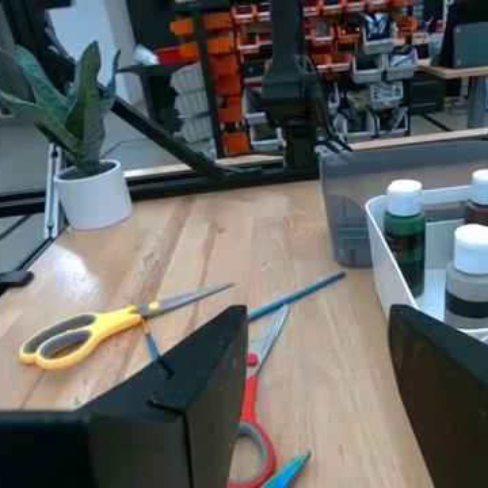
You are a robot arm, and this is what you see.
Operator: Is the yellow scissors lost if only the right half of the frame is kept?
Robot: Yes.
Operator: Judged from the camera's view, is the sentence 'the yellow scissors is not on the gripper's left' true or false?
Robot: False.
